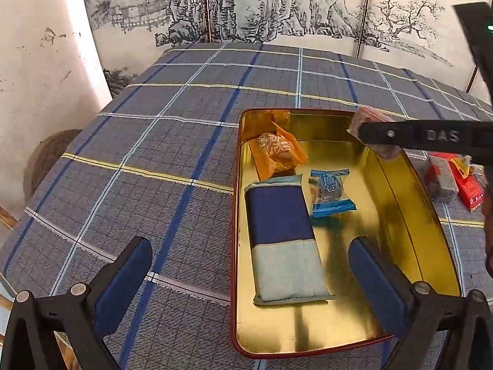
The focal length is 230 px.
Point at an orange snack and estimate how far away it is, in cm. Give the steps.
Position in the image: (276, 153)
Opposite edges: (253, 157), (296, 139)
Span in the image = √((296 − 253)² + (157 − 139)²) = 47 px
True span ≈ 5.2 cm
Depth = focal length × true span ÷ span in the image = 230 × 5.2 ÷ 47 = 25.4 cm
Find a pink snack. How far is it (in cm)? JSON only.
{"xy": [367, 114], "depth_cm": 18.8}
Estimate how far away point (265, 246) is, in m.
0.18
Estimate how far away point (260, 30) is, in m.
0.65
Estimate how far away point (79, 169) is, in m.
0.27
